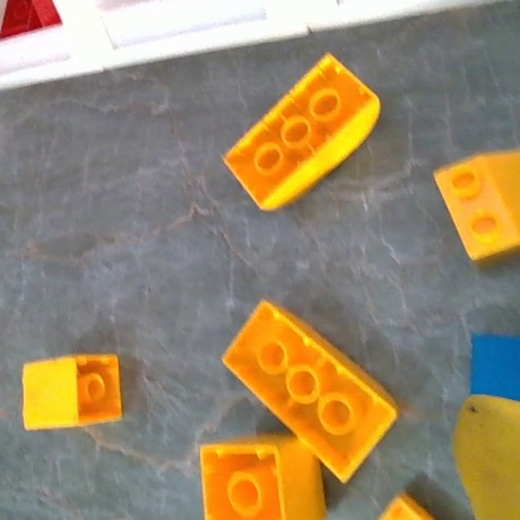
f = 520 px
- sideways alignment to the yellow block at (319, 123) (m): right 0.052
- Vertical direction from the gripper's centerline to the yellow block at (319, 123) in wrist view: up
